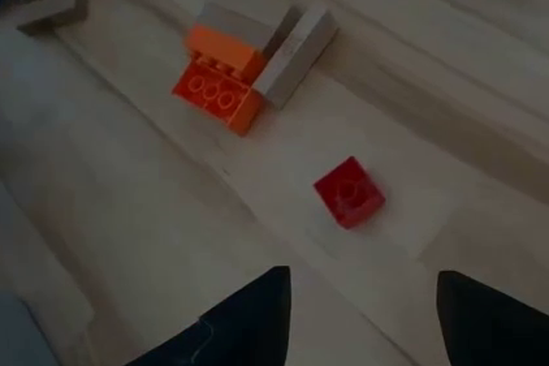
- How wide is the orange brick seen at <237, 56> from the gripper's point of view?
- In reality, the orange brick seen at <237, 56> is 2.4 cm wide.
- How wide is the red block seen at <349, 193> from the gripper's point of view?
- In reality, the red block seen at <349, 193> is 3.0 cm wide.
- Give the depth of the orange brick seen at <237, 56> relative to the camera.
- The orange brick seen at <237, 56> appears at a camera distance of 29.9 cm.
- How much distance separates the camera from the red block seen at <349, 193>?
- The distance from the camera to the red block seen at <349, 193> is 26.0 cm.
